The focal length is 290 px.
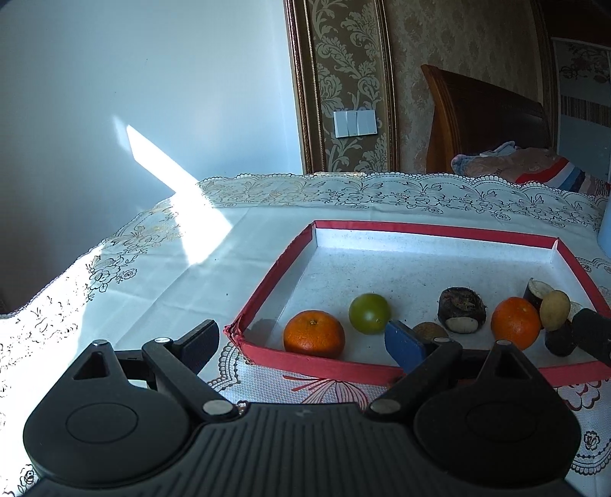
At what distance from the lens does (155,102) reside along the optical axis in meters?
0.665

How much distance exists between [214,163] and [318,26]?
56.3 centimetres

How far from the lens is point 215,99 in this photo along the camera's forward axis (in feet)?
2.417

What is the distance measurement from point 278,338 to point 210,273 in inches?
5.46

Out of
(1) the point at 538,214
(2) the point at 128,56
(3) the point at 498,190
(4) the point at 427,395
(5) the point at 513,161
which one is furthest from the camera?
(5) the point at 513,161

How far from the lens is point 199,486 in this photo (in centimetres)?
3.5

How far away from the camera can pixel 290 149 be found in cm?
87.4

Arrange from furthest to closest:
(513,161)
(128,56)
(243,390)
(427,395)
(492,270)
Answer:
1. (513,161)
2. (128,56)
3. (492,270)
4. (243,390)
5. (427,395)

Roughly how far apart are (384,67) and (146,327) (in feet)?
3.510

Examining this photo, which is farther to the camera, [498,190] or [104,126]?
[104,126]

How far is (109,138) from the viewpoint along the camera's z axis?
0.644m

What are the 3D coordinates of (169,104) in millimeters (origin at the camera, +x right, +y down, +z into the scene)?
(-388, -436, 687)

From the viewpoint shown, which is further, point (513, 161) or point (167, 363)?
point (513, 161)

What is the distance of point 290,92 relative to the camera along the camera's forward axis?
76.8 centimetres

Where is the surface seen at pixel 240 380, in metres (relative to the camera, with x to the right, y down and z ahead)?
(-0.045, 0.092, 0.192)

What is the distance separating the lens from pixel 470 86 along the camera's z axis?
1.055 metres

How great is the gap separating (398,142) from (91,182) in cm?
110.8

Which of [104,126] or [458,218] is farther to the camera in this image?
[104,126]

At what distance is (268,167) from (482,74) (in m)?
1.413

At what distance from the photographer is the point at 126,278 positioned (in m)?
0.330

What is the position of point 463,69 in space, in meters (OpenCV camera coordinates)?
(0.844, -0.969, 1.082)

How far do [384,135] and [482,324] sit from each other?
0.934 metres

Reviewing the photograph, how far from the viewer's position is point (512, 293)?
8.88 inches
